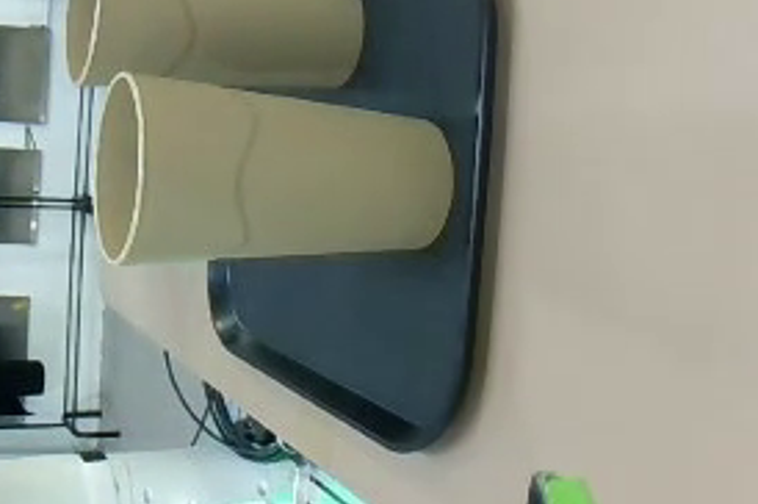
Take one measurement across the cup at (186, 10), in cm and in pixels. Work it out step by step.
True size ≈ 16.4 cm
Endpoints: (70, 9), (361, 14)
Apparent size = √((361 − 70)² + (14 − 9)²) = 291 px
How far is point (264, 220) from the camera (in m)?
0.439
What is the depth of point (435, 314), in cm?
48.2
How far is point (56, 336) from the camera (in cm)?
425.7
